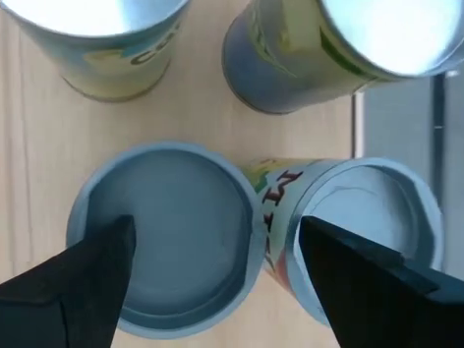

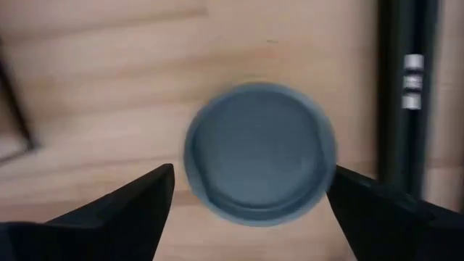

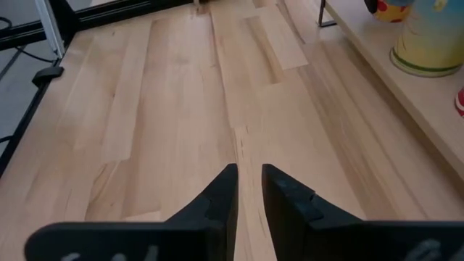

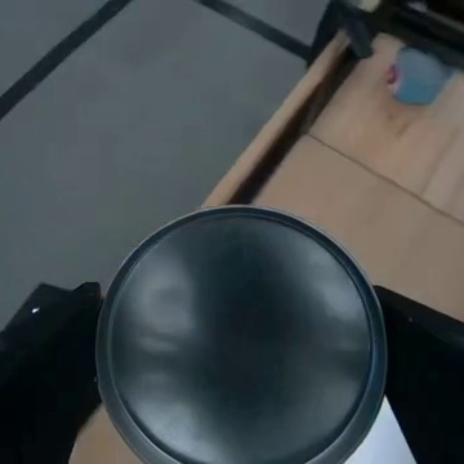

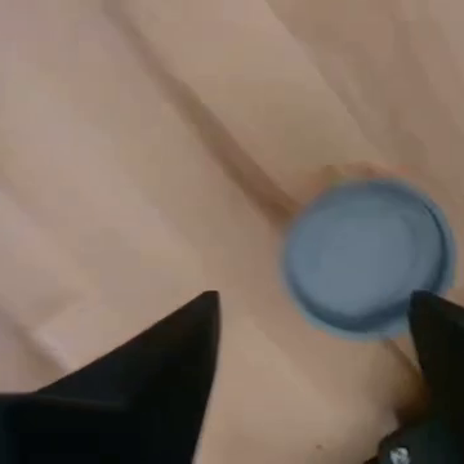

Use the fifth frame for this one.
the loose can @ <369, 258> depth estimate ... 16 centimeters.
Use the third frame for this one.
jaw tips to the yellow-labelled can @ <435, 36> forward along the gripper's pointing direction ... 14 centimeters.
